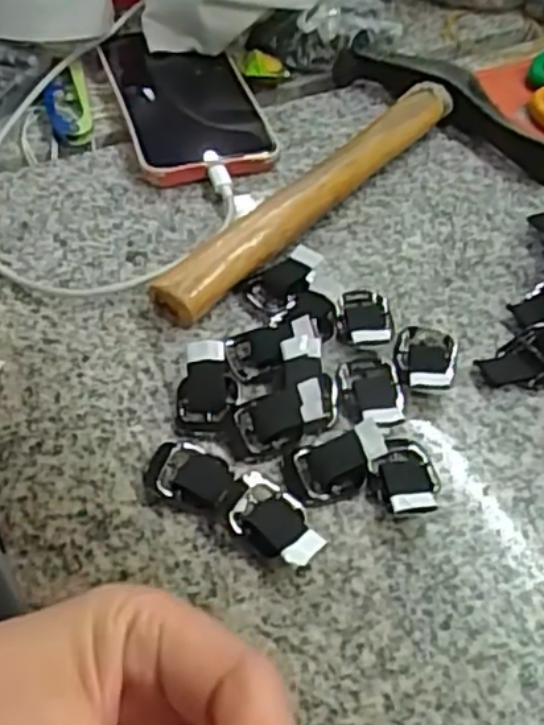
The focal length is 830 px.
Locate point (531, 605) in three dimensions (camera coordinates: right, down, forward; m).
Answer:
(0.088, 0.083, 0.279)

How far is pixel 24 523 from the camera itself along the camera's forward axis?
0.976ft

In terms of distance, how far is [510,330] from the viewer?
0.365m

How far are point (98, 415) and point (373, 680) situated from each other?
147 mm

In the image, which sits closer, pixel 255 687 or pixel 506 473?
pixel 255 687

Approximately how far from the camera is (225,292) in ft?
1.200

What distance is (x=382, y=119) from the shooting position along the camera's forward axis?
44.9 centimetres

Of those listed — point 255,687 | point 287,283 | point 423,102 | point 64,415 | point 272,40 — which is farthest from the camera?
point 272,40

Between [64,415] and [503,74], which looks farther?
[503,74]

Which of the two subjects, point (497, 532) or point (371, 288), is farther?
point (371, 288)

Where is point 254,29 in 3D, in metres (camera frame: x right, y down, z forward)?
(-0.010, -0.195, 0.485)

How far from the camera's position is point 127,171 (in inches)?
17.34

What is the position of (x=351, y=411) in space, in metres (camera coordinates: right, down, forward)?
(0.032, 0.020, 0.331)

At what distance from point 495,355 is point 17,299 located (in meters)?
0.213

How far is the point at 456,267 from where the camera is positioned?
0.394 meters

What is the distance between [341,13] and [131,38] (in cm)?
13.2

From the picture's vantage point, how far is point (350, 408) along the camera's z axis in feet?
1.088

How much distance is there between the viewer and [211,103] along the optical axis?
0.518 m

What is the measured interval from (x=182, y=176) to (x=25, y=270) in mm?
96

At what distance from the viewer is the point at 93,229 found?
40.9 centimetres

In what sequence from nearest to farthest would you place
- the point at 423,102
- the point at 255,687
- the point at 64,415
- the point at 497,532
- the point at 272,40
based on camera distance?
the point at 255,687, the point at 497,532, the point at 64,415, the point at 423,102, the point at 272,40

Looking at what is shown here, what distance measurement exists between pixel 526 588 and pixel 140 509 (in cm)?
13.9

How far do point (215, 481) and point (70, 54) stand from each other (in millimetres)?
307
